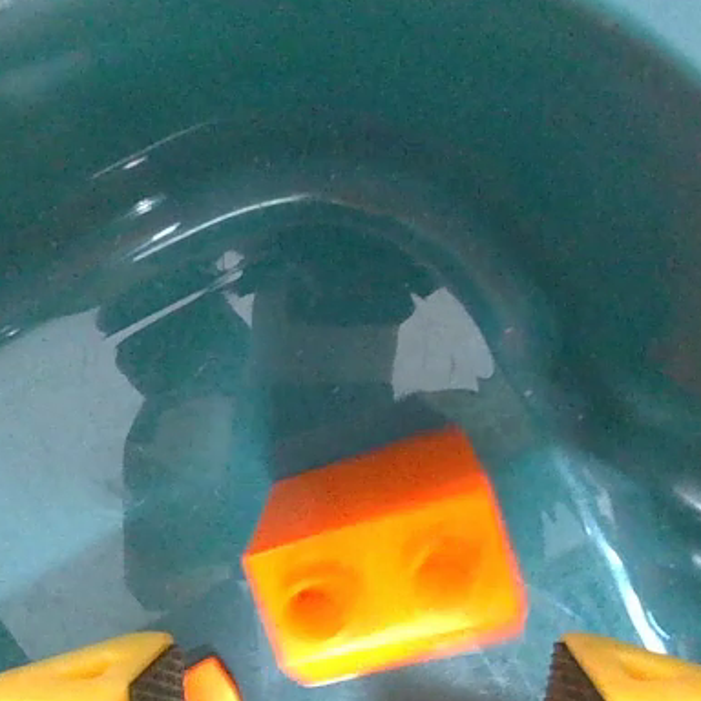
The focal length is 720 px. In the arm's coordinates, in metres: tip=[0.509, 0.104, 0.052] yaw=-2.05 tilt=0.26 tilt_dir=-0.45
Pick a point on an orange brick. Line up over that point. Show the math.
Orange brick: pixel (378, 563)
Spot straight below the gripper: (367, 574)
Error right in the picture ≈ 0.002 m
Error up in the picture ≈ 0.016 m
Picture right, in the arm's axes = (cos(yaw), sin(yaw)) = (cos(-2.05), sin(-2.05)) = (-0.461, -0.887)
Picture up, in the arm's axes = (-sin(yaw), cos(yaw)) = (0.887, -0.461)
Move = error right · picture right + error up · picture up = 0.002 · (-0.461, -0.887) + 0.016 · (0.887, -0.461) = (0.013, -0.009) m
New position = tip + move = (0.509, 0.104) + (0.013, -0.009) = (0.522, 0.095) m
Distance to move = √(0.013² + (-0.009)²) = 0.016 m
Lined up already (within 0.02 m)? 0.016 < 0.02, so yes
